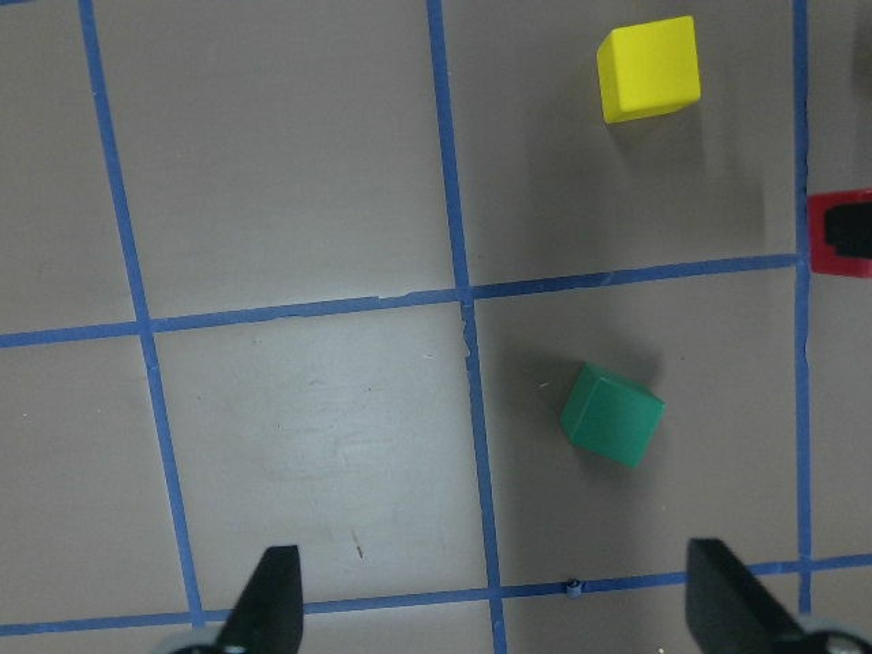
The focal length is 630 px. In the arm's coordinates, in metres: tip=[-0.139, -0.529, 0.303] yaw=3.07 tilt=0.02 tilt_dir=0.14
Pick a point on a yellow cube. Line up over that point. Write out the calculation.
Yellow cube: at (646, 61)
Spot straight below the gripper: (469, 357)
Offset right in the picture ≈ 0.110 m
Offset up in the picture ≈ 0.190 m
Picture right, in the arm's axes = (cos(yaw), sin(yaw)) = (cos(3.07), sin(3.07)) = (-0.997, 0.072)
Picture up, in the arm's axes = (-sin(yaw), cos(yaw)) = (-0.072, -0.997)
Move = offset right · picture right + offset up · picture up = 0.110 · (-0.997, 0.072) + 0.190 · (-0.072, -0.997) = (-0.123, -0.182) m
Target = tip + move = (-0.139, -0.529) + (-0.123, -0.182) = (-0.262, -0.711) m
Length of the move = √((-0.123)² + (-0.182)²) = 0.220 m
Lined up to begin with (within 0.02 m)? 0.220 ≥ 0.02, so no
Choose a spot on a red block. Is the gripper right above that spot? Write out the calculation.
Red block: at (827, 262)
Spot straight below the gripper: (469, 357)
Offset right in the picture ≈ 0.236 m
Offset up in the picture ≈ 0.066 m
Picture right, in the arm's axes = (cos(yaw), sin(yaw)) = (cos(3.07), sin(3.07)) = (-0.997, 0.072)
Picture up, in the arm's axes = (-sin(yaw), cos(yaw)) = (-0.072, -0.997)
Move = offset right · picture right + offset up · picture up = 0.236 · (-0.997, 0.072) + 0.066 · (-0.072, -0.997) = (-0.240, -0.049) m
Target = tip + move = (-0.139, -0.529) + (-0.240, -0.049) = (-0.379, -0.578) m
Length of the move = √((-0.240)² + (-0.049)²) = 0.245 m
Lined up (within 0.02 m)? 0.245 ≥ 0.02, so no
